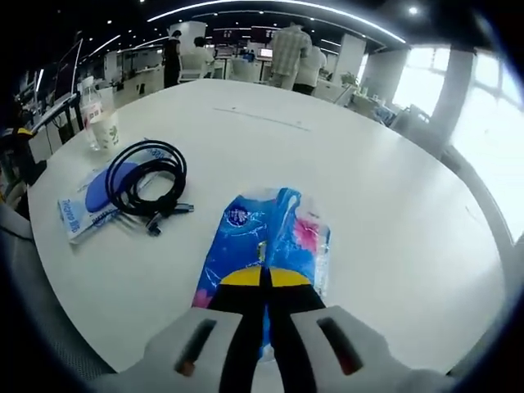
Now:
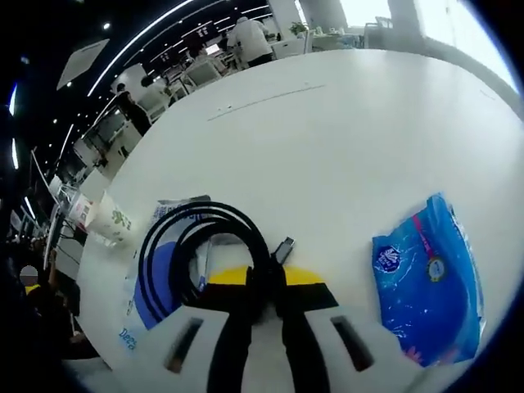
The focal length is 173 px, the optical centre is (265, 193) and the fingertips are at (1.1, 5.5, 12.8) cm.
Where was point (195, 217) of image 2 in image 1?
[159, 154]
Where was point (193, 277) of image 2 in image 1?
[137, 190]
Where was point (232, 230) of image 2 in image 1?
[174, 172]
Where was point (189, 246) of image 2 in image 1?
[143, 170]
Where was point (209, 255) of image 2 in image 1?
[152, 179]
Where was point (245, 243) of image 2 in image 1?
[174, 182]
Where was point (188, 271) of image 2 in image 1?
[136, 185]
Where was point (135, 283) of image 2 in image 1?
[97, 176]
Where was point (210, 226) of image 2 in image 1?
[165, 163]
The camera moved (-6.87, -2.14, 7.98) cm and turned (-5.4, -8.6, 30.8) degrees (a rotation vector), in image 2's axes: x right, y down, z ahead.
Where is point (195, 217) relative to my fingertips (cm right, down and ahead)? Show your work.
Same point in image 1: (159, 154)
Lens distortion: too large to triangulate
Depth ≈ 17.3 cm
Right of the camera ≈ -7.5 cm
Down from the camera ≈ 2.6 cm
From the fingertips = (right, down, depth) - fingertips = (-7.5, 2.6, 17.3) - (1.1, 5.5, 12.8) = (-8.6, -2.9, 4.5) cm
Is that point where the fingertips would close? no
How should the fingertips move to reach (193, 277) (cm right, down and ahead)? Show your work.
Same point in image 1: (137, 190)
Lens distortion: too large to triangulate
Depth ≈ 13.9 cm
Right of the camera ≈ -6.7 cm
Down from the camera ≈ 8.0 cm
From the fingertips = (right, down, depth) - fingertips = (-6.7, 8.0, 13.9) - (1.1, 5.5, 12.8) = (-7.8, 2.5, 1.1) cm
Is that point where the fingertips would close? no
